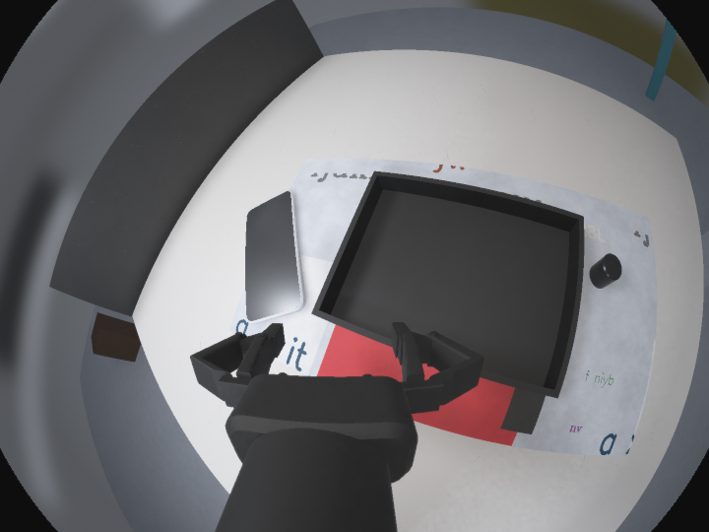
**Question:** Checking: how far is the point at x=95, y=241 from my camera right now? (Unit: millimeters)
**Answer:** 278 mm.

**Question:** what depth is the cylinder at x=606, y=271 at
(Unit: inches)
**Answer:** 4.9 in.

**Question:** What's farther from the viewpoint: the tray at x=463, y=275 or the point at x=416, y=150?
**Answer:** The point at x=416, y=150.

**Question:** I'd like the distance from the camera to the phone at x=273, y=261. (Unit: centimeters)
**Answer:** 26.1 cm.

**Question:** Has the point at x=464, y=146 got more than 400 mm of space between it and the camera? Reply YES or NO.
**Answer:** NO.

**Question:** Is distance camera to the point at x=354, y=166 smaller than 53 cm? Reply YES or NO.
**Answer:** YES.

